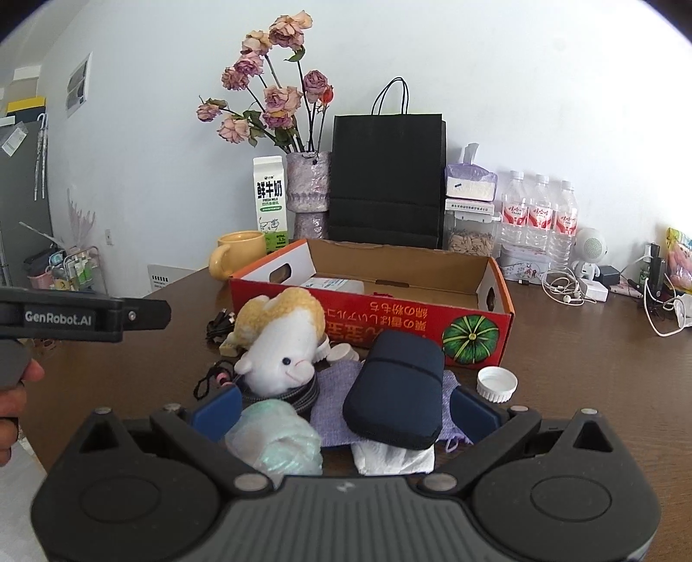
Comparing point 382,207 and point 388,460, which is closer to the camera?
point 388,460

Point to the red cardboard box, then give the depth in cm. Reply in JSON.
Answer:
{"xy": [389, 316], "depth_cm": 33.1}

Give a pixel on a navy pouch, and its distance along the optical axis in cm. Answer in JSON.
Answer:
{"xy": [400, 389], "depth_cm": 23.6}

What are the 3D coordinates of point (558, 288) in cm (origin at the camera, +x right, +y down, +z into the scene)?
(43.3, -5.0, 55.6)

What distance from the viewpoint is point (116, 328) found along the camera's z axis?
136 millimetres

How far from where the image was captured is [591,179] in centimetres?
54.4

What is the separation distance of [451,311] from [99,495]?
1.009 ft

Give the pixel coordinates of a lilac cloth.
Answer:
[335,402]

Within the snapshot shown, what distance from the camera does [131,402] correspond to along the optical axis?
0.875 ft

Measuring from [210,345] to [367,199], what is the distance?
478mm

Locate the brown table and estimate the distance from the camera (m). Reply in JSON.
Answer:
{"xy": [584, 368], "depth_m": 0.317}

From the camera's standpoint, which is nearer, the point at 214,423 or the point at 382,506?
the point at 382,506

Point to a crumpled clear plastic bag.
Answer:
(277, 441)

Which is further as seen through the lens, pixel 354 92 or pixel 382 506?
pixel 354 92

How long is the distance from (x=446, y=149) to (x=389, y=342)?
520 millimetres

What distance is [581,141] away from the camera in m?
0.518

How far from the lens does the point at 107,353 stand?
34.6 cm

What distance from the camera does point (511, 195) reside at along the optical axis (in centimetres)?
62.7

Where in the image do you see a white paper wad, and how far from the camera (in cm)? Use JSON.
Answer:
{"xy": [392, 458], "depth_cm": 21.1}

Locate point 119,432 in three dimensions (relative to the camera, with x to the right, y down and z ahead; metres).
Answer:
(-0.058, 0.031, 0.063)

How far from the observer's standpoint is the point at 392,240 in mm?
694

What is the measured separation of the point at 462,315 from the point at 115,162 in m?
1.634

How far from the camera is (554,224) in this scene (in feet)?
1.949
